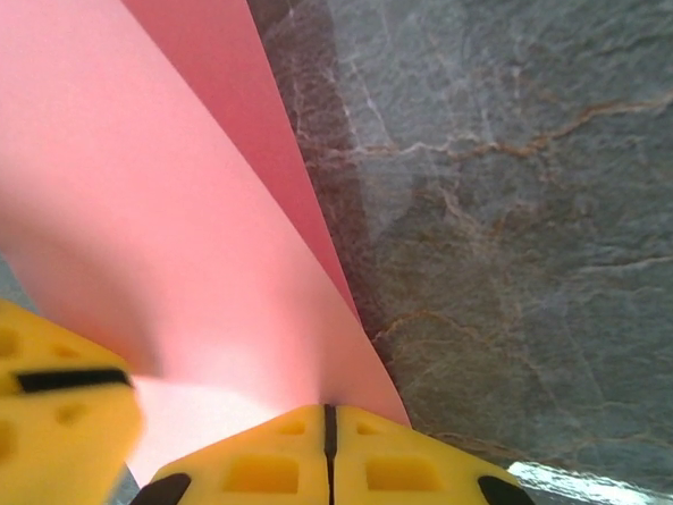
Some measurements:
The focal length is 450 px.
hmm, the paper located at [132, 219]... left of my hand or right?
left
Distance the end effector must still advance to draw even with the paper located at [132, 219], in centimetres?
1.8 cm
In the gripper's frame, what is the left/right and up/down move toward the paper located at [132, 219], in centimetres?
4.3 cm to the left, then 3.9 cm up
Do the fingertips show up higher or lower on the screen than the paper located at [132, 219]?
lower
